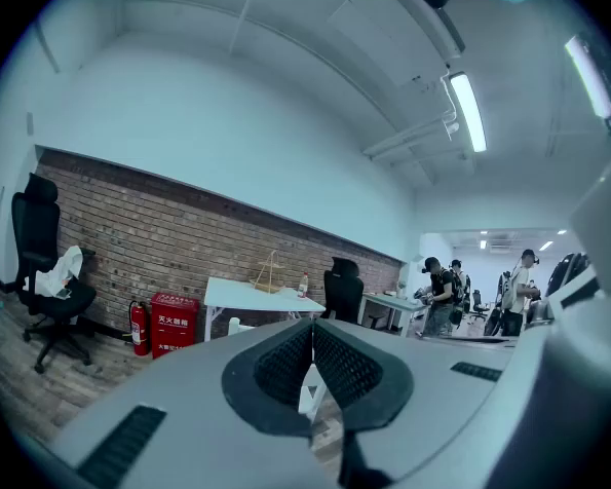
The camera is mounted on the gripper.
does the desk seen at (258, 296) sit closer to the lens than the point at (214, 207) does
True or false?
True.
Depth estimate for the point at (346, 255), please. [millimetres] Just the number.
2017
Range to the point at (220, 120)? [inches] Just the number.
41.3
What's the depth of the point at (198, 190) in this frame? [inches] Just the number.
44.8
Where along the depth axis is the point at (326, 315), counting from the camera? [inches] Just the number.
60.0
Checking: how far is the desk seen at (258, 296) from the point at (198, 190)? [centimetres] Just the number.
100.4
